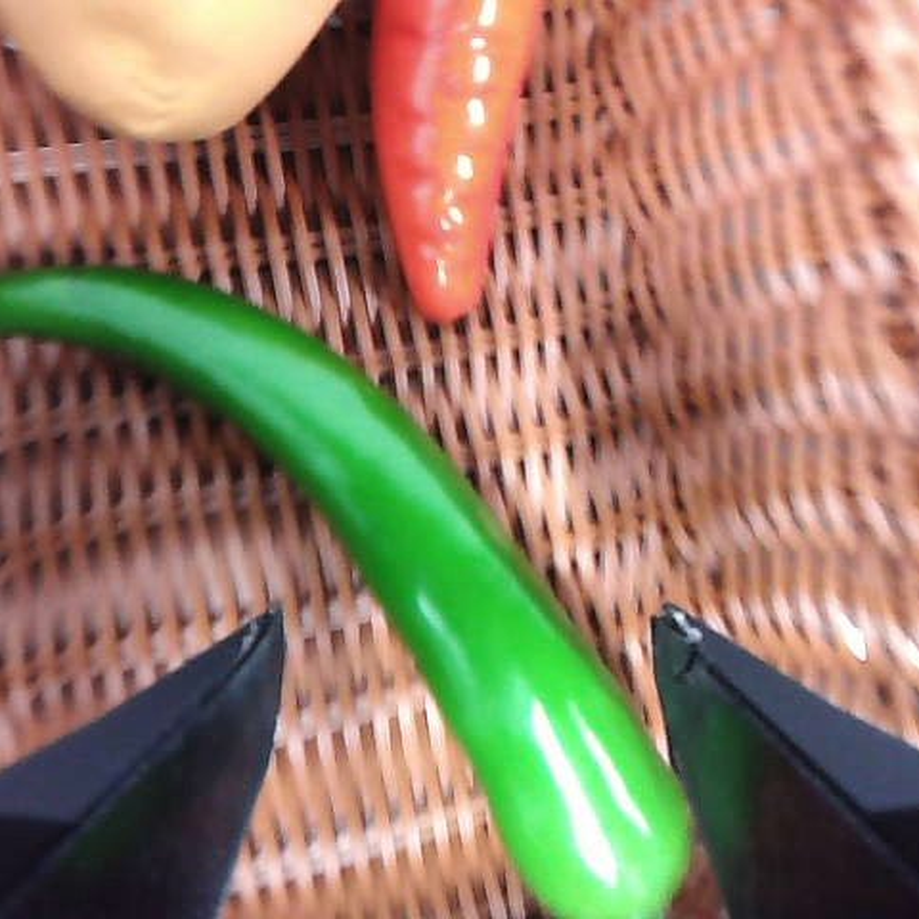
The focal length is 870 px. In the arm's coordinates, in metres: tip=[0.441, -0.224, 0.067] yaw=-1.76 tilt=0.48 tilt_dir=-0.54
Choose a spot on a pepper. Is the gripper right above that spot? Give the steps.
Pepper: pixel (403, 556)
Where the gripper would land: (463, 631)
Offset right in the image ≈ -0.009 m
Offset up in the image ≈ 0.011 m
Image right, in the arm's axes = (cos(yaw), sin(yaw)) = (cos(-1.76), sin(-1.76)) = (-0.188, -0.982)
Image up, in the arm's axes = (-sin(yaw), cos(yaw)) = (0.982, -0.188)
Move = offset right × image right + offset up × image up = -0.009 × (-0.188, -0.982) + 0.011 × (0.982, -0.188) = (0.012, 0.007) m
Target = tip + move = (0.441, -0.224) + (0.012, 0.007) = (0.453, -0.217) m
Distance to move = √(0.012² + 0.007²) = 0.014 m
Lined up (within 0.02 m)? 0.014 < 0.02, so yes
